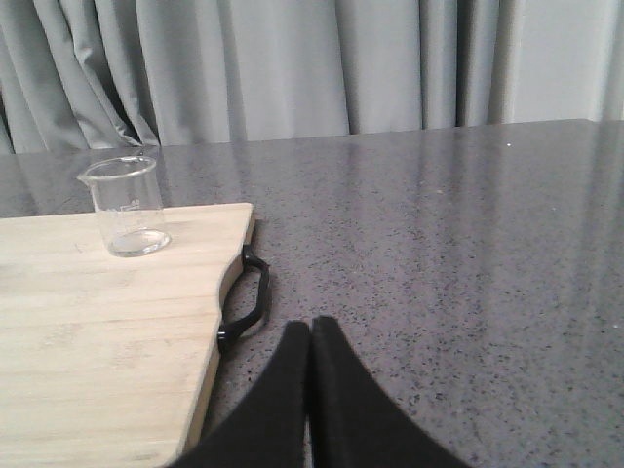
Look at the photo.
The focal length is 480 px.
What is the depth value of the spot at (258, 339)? Close to 10.7 inches.
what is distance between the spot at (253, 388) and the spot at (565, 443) I'd say 6.7 inches.
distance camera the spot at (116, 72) 27.3 inches from the camera.
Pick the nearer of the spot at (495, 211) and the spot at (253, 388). That would be the spot at (253, 388).
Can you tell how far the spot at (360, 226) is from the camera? That's 16.1 inches.
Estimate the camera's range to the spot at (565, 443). Around 7.7 inches.
